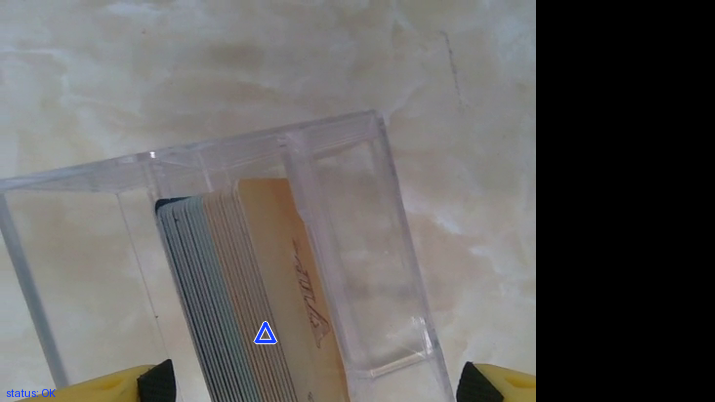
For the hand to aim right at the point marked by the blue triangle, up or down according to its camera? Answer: up
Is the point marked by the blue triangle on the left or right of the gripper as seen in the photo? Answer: left
